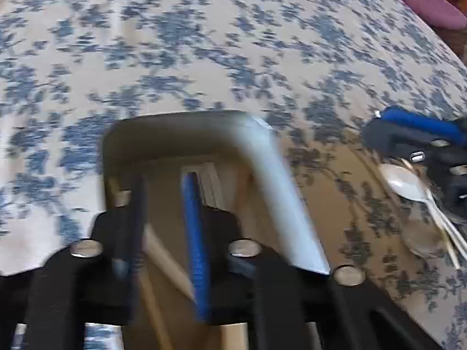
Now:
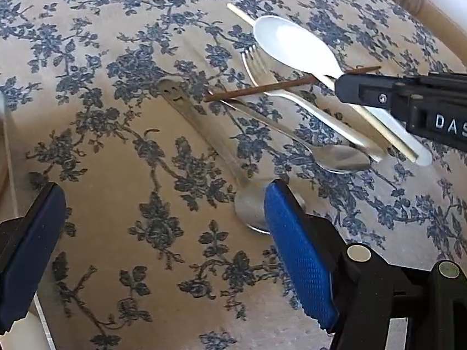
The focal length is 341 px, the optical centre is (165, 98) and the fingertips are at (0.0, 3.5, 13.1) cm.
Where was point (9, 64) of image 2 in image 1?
[211, 87]
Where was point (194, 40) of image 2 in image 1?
[360, 99]
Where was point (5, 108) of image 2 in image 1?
[267, 141]
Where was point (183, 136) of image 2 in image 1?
[366, 181]
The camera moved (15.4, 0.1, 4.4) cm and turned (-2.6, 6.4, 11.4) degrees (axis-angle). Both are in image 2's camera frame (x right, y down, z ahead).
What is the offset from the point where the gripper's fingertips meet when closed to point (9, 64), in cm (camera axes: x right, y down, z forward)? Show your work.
Match in image 1: (211, 87)
Lens distortion: too large to triangulate
Estimated depth ≈ 30.2 cm
Right of the camera ≈ -15.0 cm
Down from the camera ≈ -3.3 cm
From the fingertips = (right, down, depth) − fingertips = (-15.0, -3.3, 30.2) − (0.0, 3.5, 13.1) = (-15.0, -6.8, 17.1) cm
Between the fingers? no
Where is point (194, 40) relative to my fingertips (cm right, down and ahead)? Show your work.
Match in image 1: (360, 99)
Lens distortion: too large to triangulate
Estimated depth ≈ 33.1 cm
Right of the camera = (x − centre x) × depth ÷ focal length = (194 − 165) × 33.1 ÷ 341 = 2.8 cm
Down from the camera = (y − centre y) × depth ÷ focal length = (40 − 98) × 33.1 ÷ 341 = -5.6 cm
From the fingertips = (right, down, depth) − fingertips = (2.8, -5.6, 33.1) − (0.0, 3.5, 13.1) = (2.8, -9.1, 20.0) cm
Between the fingers? no
